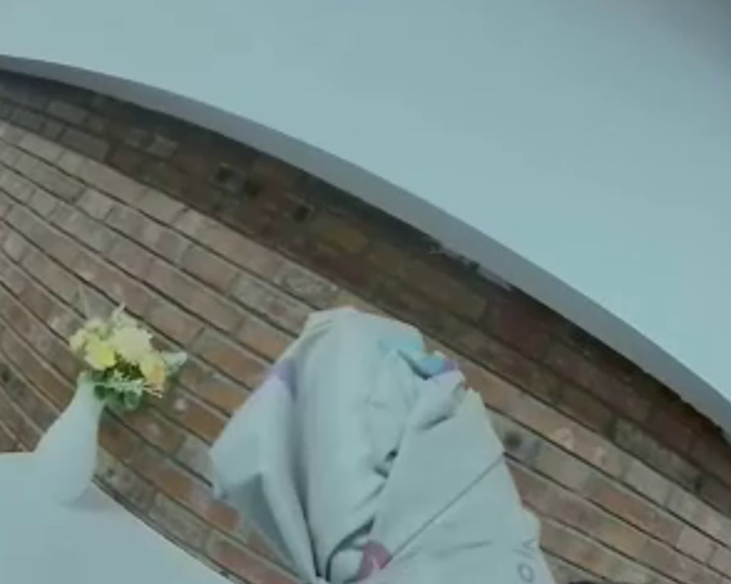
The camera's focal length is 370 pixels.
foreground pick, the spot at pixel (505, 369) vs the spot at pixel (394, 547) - The spot at pixel (394, 547)
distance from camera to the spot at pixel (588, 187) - 54.4 centimeters
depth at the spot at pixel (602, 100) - 60.7 centimeters
